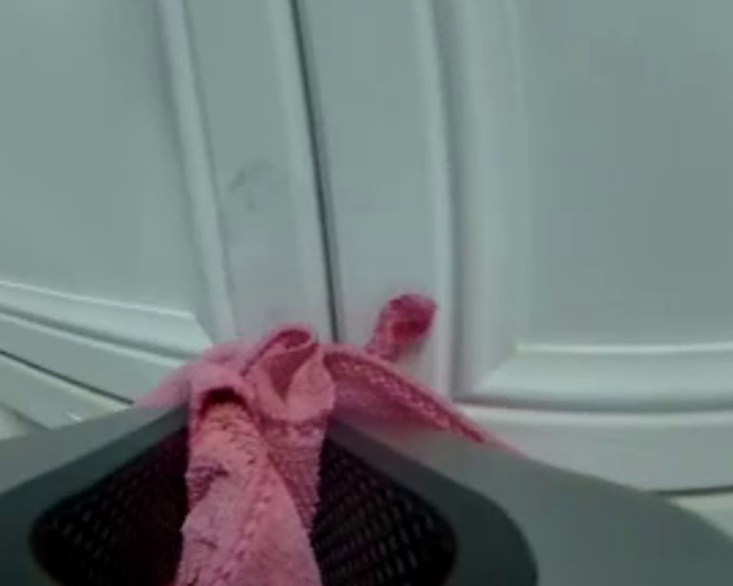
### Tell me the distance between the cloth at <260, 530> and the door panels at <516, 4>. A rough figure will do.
around 128 millimeters

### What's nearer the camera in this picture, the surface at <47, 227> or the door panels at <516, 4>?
the door panels at <516, 4>

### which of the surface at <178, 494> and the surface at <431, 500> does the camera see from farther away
the surface at <178, 494>

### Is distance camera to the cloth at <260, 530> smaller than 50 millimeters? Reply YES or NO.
NO

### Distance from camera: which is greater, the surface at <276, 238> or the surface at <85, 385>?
the surface at <85, 385>

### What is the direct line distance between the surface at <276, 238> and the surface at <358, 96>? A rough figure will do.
around 44 millimeters

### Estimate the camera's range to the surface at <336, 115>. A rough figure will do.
around 91 millimeters

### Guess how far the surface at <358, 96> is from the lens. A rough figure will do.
around 88 millimeters

